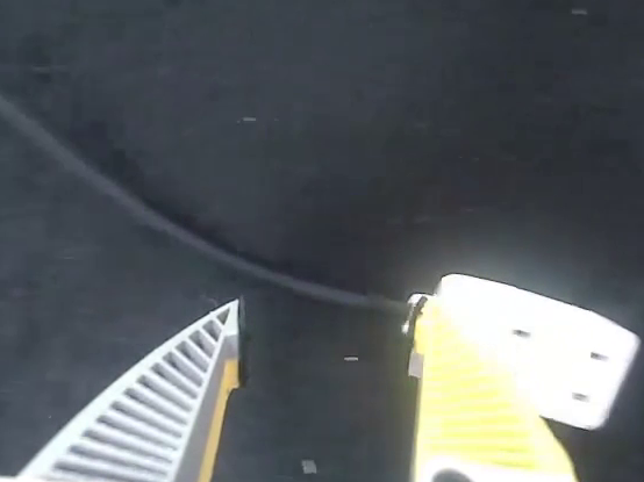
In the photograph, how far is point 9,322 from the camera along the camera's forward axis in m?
0.145

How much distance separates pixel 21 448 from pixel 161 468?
99 mm

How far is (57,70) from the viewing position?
13.6 cm

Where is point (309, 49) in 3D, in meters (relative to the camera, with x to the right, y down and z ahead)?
(-0.003, -0.051, 0.142)

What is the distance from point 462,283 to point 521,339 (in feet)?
0.066

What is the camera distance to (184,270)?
14.8 cm

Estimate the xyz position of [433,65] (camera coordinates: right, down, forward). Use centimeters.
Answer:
(3.0, -4.8, 14.6)

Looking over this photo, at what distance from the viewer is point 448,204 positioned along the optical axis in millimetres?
153

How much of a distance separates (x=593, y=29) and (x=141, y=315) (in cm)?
14.9

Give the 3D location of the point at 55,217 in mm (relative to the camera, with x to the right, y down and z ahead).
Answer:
(-73, -6, 142)

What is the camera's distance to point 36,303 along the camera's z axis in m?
0.145

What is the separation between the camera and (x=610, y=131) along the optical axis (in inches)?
6.07

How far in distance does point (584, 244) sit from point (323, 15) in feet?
0.325

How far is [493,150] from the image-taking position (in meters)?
0.151

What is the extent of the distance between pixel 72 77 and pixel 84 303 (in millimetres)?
61

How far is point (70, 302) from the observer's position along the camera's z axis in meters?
0.146

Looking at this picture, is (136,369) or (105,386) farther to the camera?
(105,386)

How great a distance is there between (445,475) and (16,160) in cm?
12.9

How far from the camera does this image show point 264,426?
158 mm

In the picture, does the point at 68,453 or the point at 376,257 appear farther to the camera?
the point at 376,257

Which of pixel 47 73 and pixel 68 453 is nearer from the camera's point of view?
pixel 68 453
